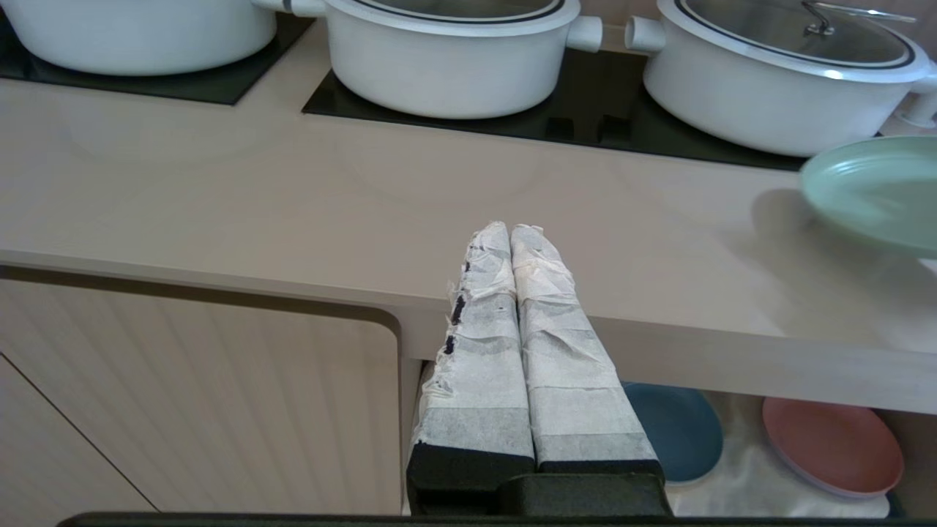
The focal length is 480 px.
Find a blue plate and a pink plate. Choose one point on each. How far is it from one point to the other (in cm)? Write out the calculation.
Blue plate: pixel (677, 432), depth: about 77.5 cm
Pink plate: pixel (831, 446), depth: about 77.2 cm
Gap across the image: about 25.1 cm
Depth gap = 77.5 - 77.2 = 0.3 cm
Distance = sqrt(gap across the image^2 + depth gap^2) = sqrt(25.1^2 + 0.3^2) = 25.1 cm
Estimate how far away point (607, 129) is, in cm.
60.7
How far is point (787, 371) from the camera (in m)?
0.416
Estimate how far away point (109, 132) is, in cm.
49.7
